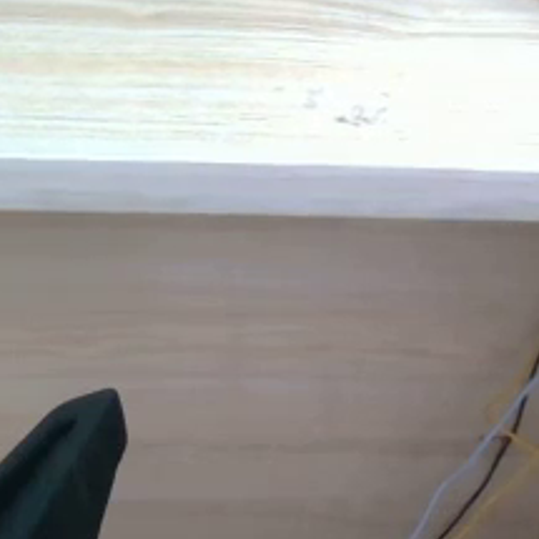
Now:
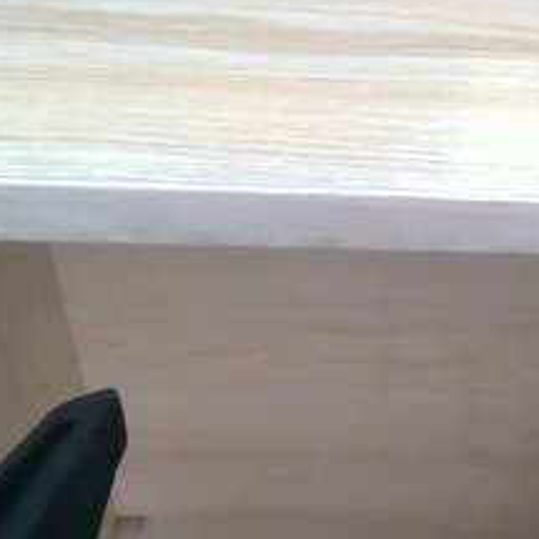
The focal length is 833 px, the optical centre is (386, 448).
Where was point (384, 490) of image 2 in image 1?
[254, 478]
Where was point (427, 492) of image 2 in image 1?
[298, 481]
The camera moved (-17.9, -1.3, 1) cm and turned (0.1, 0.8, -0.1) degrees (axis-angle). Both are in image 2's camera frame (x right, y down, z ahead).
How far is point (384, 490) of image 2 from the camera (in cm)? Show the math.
Same point in image 1: (254, 478)
Lens distortion: small
Without the rotation = (254, 478) rotated by (-0.1, -0.8, 0.1) degrees = (242, 479)
Parallax in x = 242 - 384 = -142 px
Pixels from centre = 242 - 386 = -144 px
Depth = (focal length * move right - pixels from centre * move ahead) / parallax = (833 * (-17.9) - (-144) * 1) / (-142) = (-14910.7 - (-144)) / (-142) = -14766.7 / (-142) = 104.0 cm
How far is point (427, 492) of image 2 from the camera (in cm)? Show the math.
Same point in image 1: (298, 481)
Lens distortion: small
Without the rotation = (298, 481) rotated by (-0.1, -0.8, 0.1) degrees = (286, 482)
Parallax in x = 286 - 427 = -141 px
Pixels from centre = 286 - 386 = -100 px
Depth = (focal length * move right - pixels from centre * move ahead) / parallax = (833 * (-17.9) - (-100) * 1) / (-141) = (-14910.7 - (-100)) / (-141) = -14810.7 / (-141) = 105.0 cm
